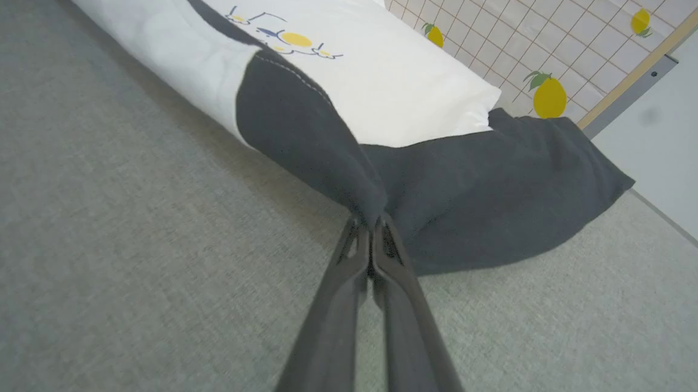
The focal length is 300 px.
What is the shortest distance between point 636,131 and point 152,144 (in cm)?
104.8

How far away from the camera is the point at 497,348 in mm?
144

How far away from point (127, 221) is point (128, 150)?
0.041 m

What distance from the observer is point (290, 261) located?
14.0 cm

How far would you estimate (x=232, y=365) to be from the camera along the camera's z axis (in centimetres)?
11.4

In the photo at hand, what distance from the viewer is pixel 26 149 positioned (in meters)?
0.139

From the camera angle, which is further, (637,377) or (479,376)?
(637,377)

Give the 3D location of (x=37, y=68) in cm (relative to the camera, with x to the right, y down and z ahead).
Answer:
(-17.9, -7.3, 16.5)

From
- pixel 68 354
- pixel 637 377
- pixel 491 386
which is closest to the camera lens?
pixel 68 354

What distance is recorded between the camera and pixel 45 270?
4.57 inches

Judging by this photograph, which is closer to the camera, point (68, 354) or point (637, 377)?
point (68, 354)

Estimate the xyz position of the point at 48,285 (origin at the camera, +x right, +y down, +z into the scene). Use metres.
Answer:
(-0.116, 0.035, 0.114)

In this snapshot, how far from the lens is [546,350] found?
0.151 meters

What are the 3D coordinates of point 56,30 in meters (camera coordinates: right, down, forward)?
(-0.189, -0.107, 0.185)

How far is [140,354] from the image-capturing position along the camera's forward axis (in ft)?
0.358

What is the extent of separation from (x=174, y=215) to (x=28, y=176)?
6.9 centimetres

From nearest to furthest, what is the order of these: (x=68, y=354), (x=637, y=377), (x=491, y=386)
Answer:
(x=68, y=354) < (x=491, y=386) < (x=637, y=377)

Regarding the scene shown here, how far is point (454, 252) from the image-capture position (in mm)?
161

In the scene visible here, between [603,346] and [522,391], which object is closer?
[522,391]

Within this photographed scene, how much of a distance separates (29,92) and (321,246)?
0.179 meters

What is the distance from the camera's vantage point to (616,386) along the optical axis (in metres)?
0.151

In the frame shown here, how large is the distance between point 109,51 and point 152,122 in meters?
0.071

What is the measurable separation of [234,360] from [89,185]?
104mm
